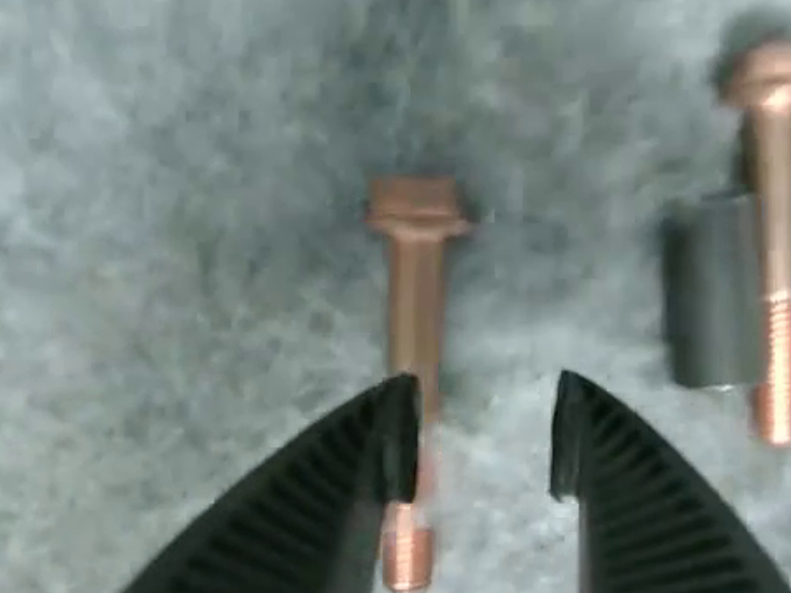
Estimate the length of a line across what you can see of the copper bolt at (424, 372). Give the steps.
Actual span ≈ 6.9 cm
Edge pixels: (416, 178), (433, 560)
Span in the image = sqrt((433 - 416)^2 + (560 - 178)^2) = 382 px
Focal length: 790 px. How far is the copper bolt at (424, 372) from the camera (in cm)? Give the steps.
Depth = focal length * actual span / span in the image = 790 * 6.9 / 382 = 14.3 cm
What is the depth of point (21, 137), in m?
0.132
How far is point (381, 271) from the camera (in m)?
0.141
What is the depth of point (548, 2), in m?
0.143
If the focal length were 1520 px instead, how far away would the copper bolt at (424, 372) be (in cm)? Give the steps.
Depth = focal length * actual span / span in the image = 1520 * 6.9 / 382 = 27.5 cm
